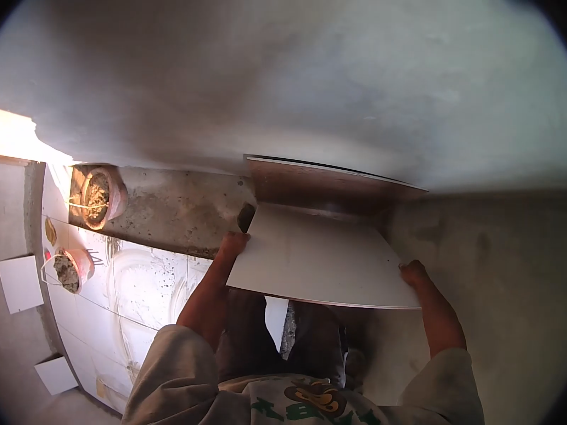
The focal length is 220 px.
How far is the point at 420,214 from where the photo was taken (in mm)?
716

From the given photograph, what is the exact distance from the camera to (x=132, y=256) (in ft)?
3.14

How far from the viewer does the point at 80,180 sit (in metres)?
0.97

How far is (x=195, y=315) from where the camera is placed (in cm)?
33.4

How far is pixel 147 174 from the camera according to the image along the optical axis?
3.219 feet

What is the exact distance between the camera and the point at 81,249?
901 millimetres

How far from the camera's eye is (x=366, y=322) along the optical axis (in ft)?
3.43

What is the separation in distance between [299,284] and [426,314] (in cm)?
30.2

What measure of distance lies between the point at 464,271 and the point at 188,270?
1113 millimetres

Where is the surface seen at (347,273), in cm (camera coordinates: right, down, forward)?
(15.8, 14.9, 51.0)

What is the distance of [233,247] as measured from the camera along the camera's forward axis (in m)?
0.49

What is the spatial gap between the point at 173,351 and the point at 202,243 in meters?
0.82

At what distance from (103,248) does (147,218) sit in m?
0.40

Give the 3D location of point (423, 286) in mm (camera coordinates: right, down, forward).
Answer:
(351, 182, 437)

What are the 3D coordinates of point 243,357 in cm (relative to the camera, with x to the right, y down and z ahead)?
(-10.3, 37.8, 47.3)

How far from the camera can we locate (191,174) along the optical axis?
98.2 cm

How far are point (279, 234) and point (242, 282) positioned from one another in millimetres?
241
